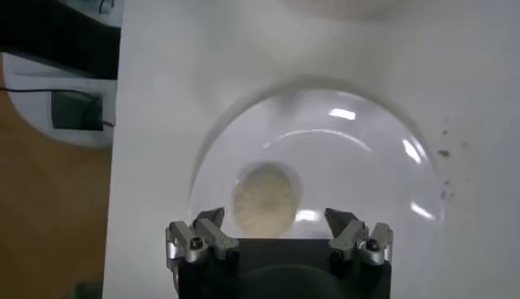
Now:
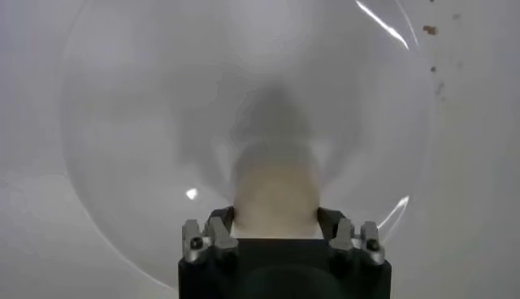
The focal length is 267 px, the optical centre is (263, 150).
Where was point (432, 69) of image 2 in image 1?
[445, 182]
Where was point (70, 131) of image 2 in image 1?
[190, 214]
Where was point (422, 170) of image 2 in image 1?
[437, 260]
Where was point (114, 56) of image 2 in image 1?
[224, 169]
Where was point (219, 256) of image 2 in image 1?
on the gripper
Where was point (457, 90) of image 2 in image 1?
[466, 200]
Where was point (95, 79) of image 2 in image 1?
[211, 183]
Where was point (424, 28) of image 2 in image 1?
[439, 151]
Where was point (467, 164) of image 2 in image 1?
[475, 258]
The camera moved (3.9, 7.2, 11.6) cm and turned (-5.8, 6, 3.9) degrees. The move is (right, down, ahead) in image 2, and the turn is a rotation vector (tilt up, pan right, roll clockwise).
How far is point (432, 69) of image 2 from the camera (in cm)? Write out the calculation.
In image 1: (445, 182)
Lens distortion: small
With the camera's turn undone = (445, 182) rotated by (5.8, -6, -3.9) degrees = (407, 143)
Disparity in y = 143 − 69 = 74 px
Pixels from centre = 143 − 150 = -7 px
Depth = (focal length × move down − pixels from centre × move ahead) / disparity = (267 × 7.2 − (-7) × 11.6) / 74 = (1922.4 − (-81.2)) / 74 = 2003.6 / 74 = 27.1 cm
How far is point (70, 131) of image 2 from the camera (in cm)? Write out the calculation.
In image 1: (190, 214)
Lens distortion: small
With the camera's turn undone = (190, 214) rotated by (5.8, -6, -3.9) degrees = (165, 193)
Disparity in x = 165 − 70 = 95 px
Pixels from centre = 165 − 263 = -98 px
Depth = (focal length × move right − pixels from centre × move ahead) / disparity = (267 × 3.9 − (-98) × 11.6) / 95 = (1041.3 − (-1136.8)) / 95 = 2178.1 / 95 = 22.9 cm
